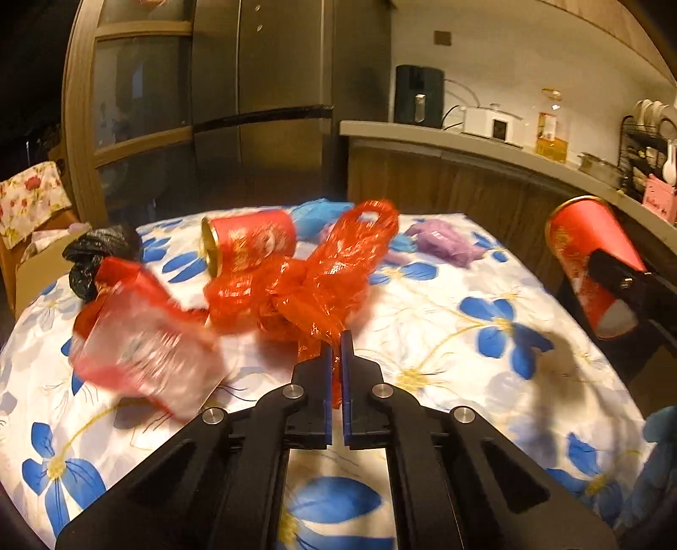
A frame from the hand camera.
Operator: Camera distance of the flowered table located at (444,338)?
Robot: About 18.5 centimeters.
Operator: distance from camera to the spot at pixel (404,59)?
Robot: About 96.5 centimeters.
Operator: Tell me how far it is between the red plastic bag located at (321,271) and the spot at pixel (218,133).
Robot: About 105.0 centimeters.
Operator: I wonder if the spot at pixel (450,248) is further away from the camera than the red plastic bag located at (321,271). Yes or no?
Robot: Yes.
Operator: Is the spot at pixel (218,133) more in the foreground than the spot at pixel (369,456)? Yes or no?
Robot: No.
Operator: Along the viewing direction, how far away is the spot at pixel (480,246)?
Robot: About 37.2 centimeters.
Operator: Looking at this photo, what's the depth of the spot at pixel (136,406)?
Robot: About 11.6 centimeters.
Operator: what depth is the spot at pixel (481,152) at
Robot: About 62.9 centimeters.
